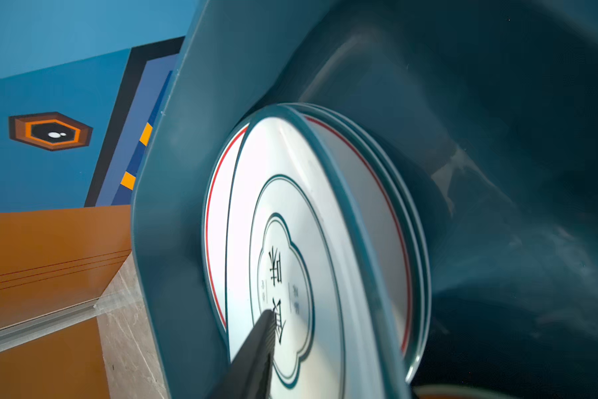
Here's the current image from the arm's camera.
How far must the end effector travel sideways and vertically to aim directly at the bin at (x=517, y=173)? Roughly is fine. right by 3 inches, up by 2 inches
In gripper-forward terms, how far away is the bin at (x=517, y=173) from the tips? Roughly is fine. 1 inch
